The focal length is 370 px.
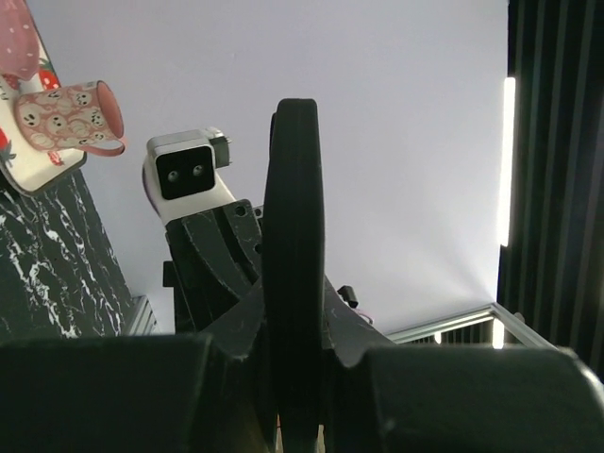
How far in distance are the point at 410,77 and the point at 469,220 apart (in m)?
0.397

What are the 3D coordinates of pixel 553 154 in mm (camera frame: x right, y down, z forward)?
(1442, -437, 2100)

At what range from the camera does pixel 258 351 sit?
75mm

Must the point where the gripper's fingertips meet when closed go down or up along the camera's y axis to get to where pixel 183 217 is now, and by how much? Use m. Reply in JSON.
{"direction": "up", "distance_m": 0.028}

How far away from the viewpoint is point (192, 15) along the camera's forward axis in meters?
0.701

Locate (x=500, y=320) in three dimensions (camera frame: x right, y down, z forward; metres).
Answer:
(0.555, 0.255, 1.027)

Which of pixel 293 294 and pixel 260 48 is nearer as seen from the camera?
pixel 293 294

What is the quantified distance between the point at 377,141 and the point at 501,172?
343mm

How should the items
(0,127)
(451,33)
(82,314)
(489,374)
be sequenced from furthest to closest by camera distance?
(451,33), (82,314), (0,127), (489,374)

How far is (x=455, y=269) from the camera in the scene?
3.292 feet

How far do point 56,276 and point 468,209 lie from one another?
2.933ft

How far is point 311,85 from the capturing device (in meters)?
0.777

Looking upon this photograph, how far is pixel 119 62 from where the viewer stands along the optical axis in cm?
70.4

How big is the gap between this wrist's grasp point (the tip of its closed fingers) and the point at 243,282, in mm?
91

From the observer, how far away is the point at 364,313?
3.321 ft

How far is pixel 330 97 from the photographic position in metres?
0.792

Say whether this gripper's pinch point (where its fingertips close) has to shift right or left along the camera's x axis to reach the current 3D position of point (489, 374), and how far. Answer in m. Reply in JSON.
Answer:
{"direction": "right", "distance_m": 0.019}

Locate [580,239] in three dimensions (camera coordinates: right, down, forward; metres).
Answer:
(1.587, 0.053, 2.081)

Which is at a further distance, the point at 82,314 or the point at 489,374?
the point at 82,314

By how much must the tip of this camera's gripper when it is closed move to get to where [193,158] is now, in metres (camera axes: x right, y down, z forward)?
(-0.076, -0.070, 0.112)

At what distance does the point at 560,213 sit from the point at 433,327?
1.664 m

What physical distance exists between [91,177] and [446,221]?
82.3 centimetres

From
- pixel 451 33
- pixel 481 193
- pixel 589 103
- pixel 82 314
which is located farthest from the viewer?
pixel 589 103

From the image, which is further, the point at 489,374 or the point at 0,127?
the point at 0,127

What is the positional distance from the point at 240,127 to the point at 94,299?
0.436 metres

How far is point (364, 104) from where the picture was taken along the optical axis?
0.807 meters

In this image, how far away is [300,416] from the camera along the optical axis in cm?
9.4
